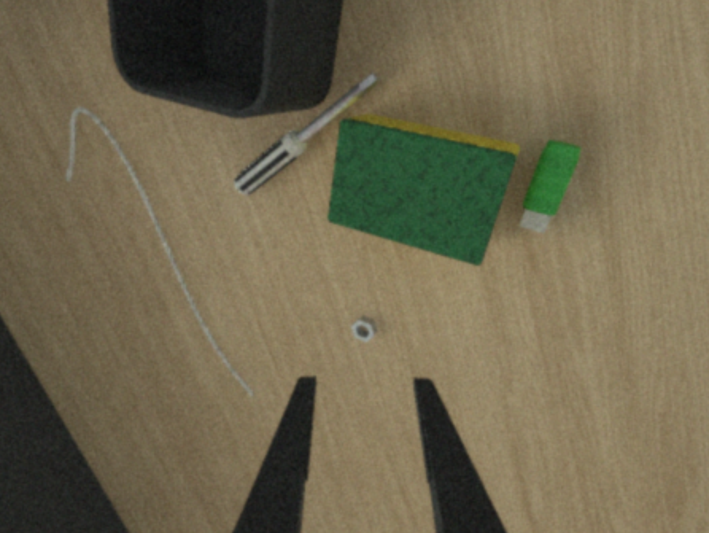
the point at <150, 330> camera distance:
42.3 centimeters.
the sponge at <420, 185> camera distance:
22.2 centimeters.
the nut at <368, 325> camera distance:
30.8 centimeters.
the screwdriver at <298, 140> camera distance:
26.8 centimeters.
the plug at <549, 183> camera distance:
22.3 centimeters.
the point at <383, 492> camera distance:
38.2 centimeters.
